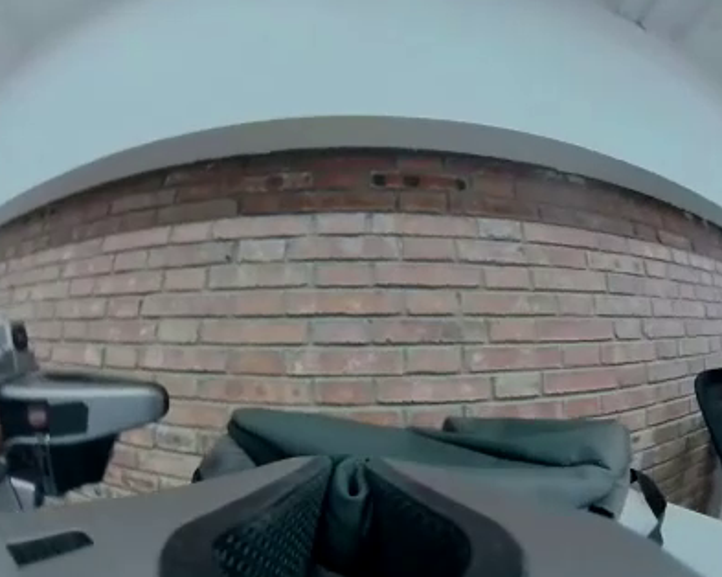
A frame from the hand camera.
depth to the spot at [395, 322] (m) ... 0.564
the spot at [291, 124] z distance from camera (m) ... 0.548
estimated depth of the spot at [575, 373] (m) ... 0.539
